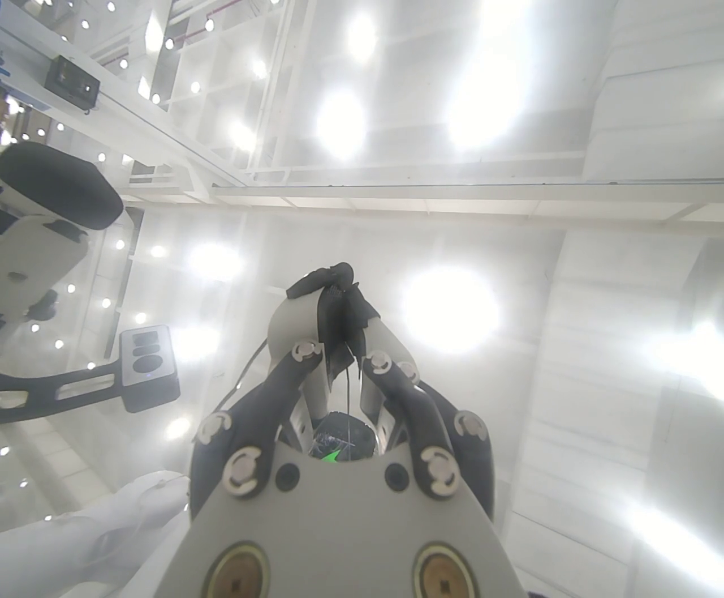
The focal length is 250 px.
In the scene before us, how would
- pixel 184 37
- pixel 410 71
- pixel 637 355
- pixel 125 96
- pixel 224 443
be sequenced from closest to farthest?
pixel 224 443, pixel 637 355, pixel 410 71, pixel 125 96, pixel 184 37

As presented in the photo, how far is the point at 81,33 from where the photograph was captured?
174.93 inches

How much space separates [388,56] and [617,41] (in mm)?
2497

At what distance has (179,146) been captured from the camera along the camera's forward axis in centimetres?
450.4

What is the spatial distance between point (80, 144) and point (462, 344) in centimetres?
788.2

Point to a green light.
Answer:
[331,456]

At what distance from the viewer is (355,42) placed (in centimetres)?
366.0

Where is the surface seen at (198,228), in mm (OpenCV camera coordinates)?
(-3064, -1403, 5165)

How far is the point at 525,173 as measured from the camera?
290.0 centimetres

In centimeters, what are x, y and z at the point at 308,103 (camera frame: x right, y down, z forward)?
(-63.5, -307.9, 402.5)

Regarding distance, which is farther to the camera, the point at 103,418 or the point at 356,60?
the point at 103,418

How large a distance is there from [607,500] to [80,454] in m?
8.37

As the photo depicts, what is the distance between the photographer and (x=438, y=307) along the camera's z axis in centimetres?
338.4

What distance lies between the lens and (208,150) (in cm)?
456.9

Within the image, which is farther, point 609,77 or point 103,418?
point 103,418

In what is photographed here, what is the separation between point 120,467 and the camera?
4.70 metres

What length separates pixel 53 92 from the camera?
382.5cm

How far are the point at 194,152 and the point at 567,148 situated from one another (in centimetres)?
554.8
